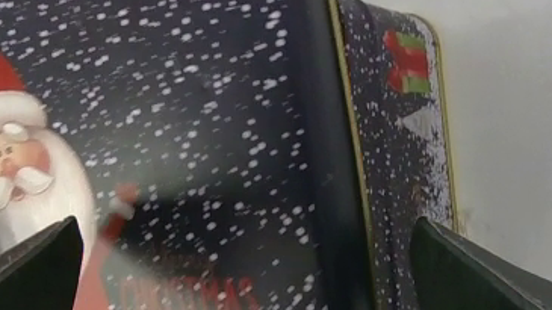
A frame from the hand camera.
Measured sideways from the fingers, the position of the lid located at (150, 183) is 0.9 inches to the left.
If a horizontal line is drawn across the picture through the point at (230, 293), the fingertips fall above it.
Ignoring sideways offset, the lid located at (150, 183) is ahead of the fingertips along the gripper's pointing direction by 0.4 inches.
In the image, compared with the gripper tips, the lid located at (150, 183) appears higher.
